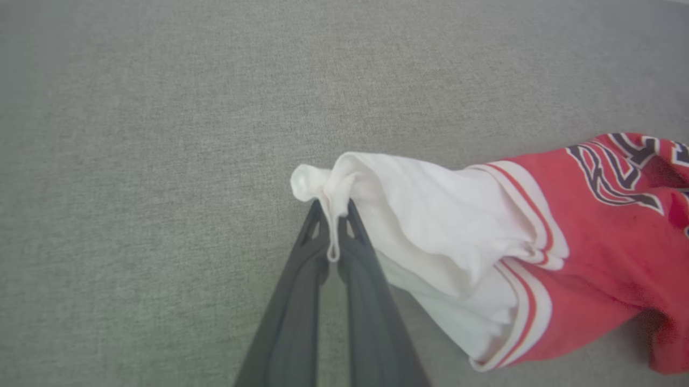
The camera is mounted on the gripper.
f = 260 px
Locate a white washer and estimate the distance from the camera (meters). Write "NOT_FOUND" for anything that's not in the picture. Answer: NOT_FOUND
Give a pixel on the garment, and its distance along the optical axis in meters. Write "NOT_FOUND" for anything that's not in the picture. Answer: column 592, row 258, 0.14m
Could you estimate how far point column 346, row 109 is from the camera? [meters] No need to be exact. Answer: 0.18
